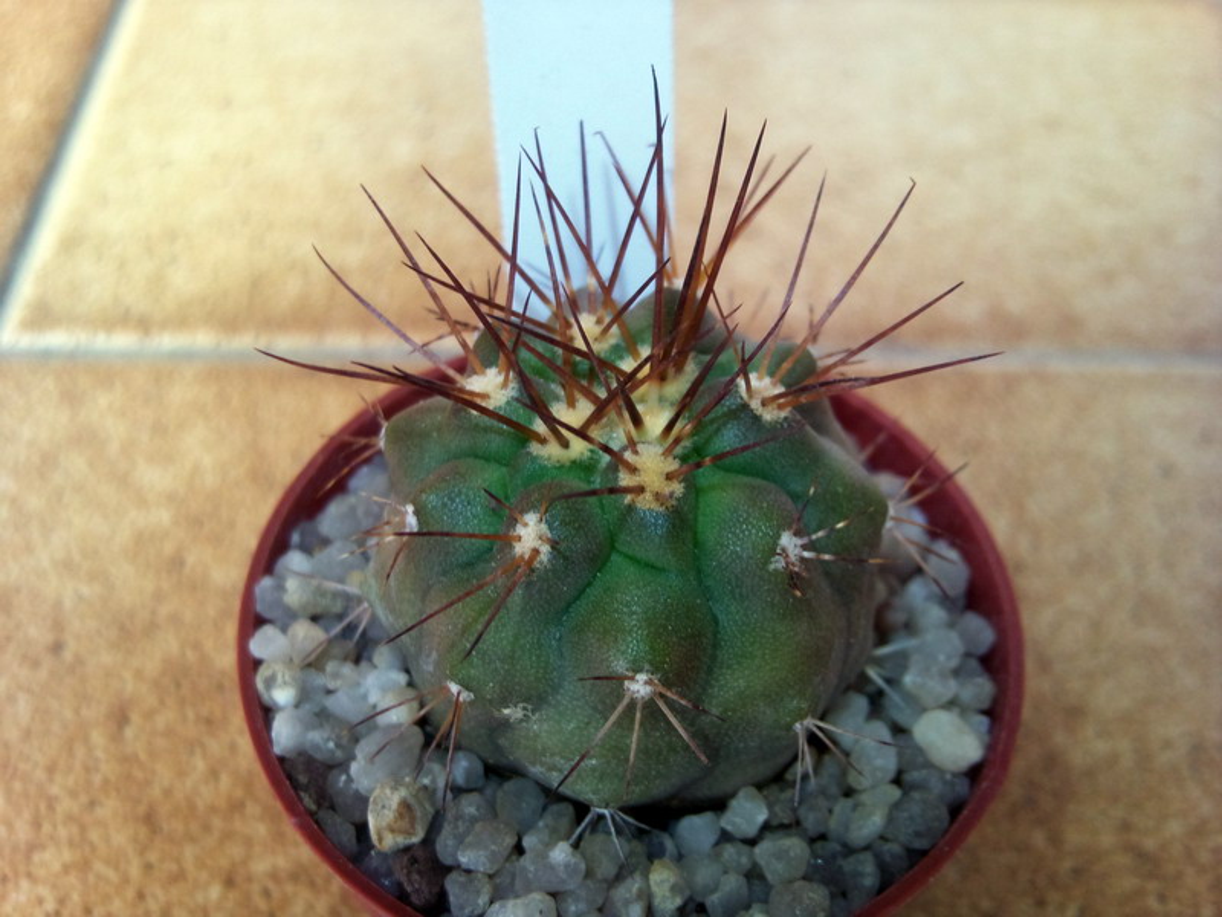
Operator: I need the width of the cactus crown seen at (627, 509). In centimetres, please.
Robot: 3.8 cm.
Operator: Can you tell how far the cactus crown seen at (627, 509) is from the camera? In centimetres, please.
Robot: 13.2 cm.
